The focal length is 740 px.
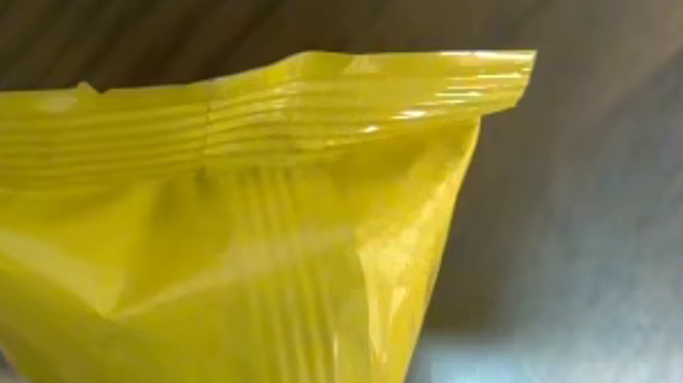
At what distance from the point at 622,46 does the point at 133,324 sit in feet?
0.227

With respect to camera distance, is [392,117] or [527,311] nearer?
[392,117]

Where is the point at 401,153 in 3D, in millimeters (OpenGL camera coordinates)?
(6, 4, -86)

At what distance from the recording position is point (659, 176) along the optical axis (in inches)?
4.08

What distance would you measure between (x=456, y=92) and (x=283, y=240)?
29 millimetres

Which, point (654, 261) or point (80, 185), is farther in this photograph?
point (654, 261)

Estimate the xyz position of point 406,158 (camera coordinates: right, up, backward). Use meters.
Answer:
(0.007, 0.004, -0.086)

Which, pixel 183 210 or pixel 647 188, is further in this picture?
pixel 647 188

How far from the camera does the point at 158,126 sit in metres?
0.079

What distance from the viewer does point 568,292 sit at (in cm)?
10.7

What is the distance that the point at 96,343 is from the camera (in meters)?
0.070

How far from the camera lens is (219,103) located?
0.263 feet

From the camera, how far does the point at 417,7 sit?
95mm

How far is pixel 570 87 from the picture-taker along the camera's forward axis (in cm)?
10.0

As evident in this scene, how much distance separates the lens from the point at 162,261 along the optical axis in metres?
0.073

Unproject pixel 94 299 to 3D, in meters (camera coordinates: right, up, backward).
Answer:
(-0.024, -0.011, -0.069)

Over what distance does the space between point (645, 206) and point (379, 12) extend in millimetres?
44

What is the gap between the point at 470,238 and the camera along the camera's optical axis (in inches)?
4.10

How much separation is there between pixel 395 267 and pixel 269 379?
17 mm

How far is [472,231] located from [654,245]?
2.4 cm
